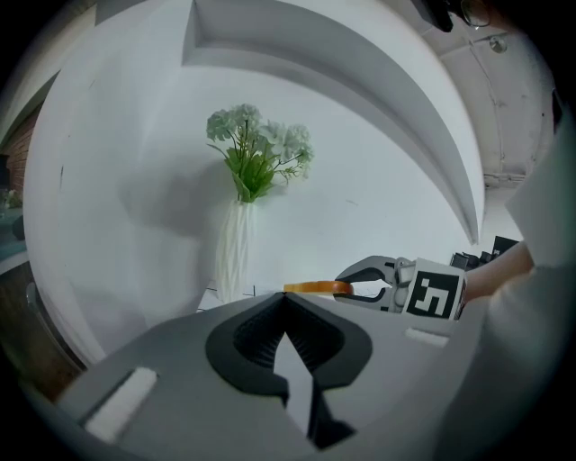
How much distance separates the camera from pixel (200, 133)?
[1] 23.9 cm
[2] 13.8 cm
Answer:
1
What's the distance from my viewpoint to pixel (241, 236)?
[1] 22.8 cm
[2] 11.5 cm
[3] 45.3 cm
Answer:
1
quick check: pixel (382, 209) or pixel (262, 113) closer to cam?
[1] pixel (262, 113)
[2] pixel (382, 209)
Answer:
1
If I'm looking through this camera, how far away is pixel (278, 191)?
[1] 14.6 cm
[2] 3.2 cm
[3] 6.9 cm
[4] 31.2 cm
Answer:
4
